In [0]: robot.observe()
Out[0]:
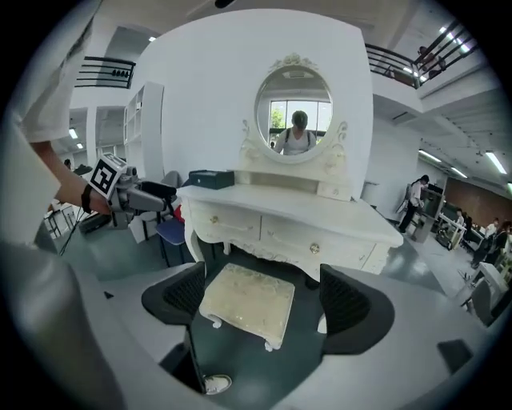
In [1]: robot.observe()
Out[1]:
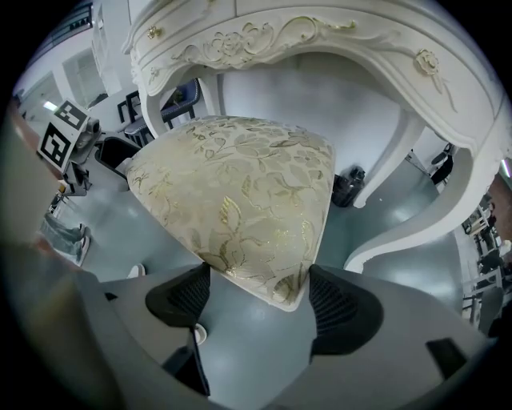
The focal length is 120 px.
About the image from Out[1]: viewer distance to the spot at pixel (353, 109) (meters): 0.320
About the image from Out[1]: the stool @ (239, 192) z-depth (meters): 0.097
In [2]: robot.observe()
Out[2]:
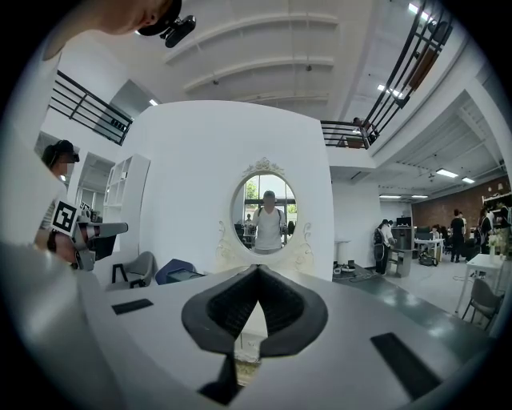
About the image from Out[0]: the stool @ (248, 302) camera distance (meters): 0.412
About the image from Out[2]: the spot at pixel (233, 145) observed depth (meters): 0.946
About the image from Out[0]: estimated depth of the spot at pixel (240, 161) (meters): 0.808
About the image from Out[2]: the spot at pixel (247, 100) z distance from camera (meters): 4.033
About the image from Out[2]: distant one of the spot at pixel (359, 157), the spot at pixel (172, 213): spot at pixel (359, 157)
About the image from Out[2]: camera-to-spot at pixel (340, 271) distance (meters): 2.548
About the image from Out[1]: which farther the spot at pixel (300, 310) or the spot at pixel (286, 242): spot at pixel (300, 310)
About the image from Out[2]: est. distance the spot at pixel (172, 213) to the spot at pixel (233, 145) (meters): 0.815
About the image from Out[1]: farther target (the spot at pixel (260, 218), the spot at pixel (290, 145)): spot at pixel (290, 145)
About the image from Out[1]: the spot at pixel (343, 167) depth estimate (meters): 0.525
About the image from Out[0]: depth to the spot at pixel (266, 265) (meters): 1.076
